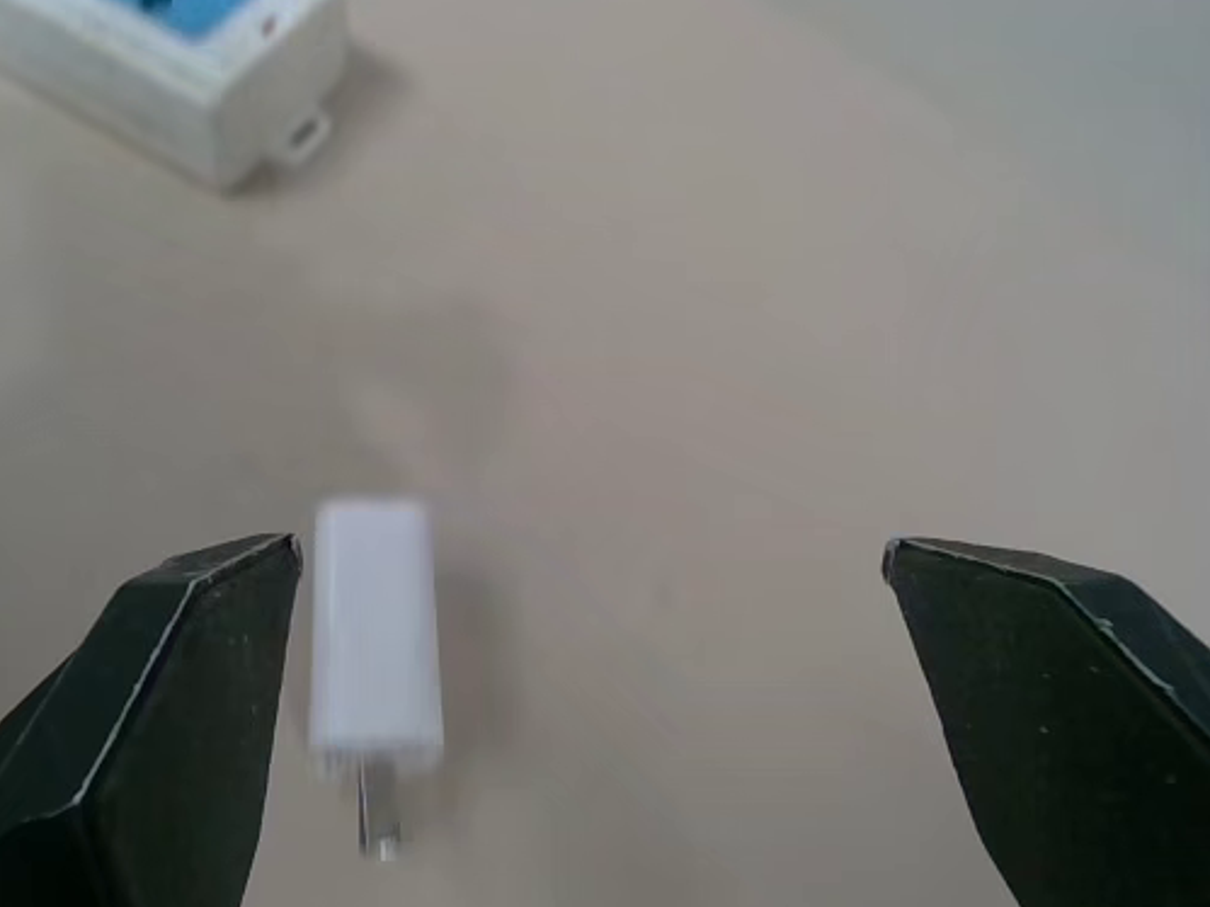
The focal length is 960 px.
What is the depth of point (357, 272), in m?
0.24
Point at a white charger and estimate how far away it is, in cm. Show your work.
Location: (377, 721)
Edges: (314, 679), (437, 679)
Size in pixels = 437 - 314 = 123 px
Physical size ~ 2.1 cm
Distance = focal length * physical size / size in pixels = 960 * 2.1 / 123 = 16.4 cm
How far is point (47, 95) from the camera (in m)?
0.24
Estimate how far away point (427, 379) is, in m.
0.23
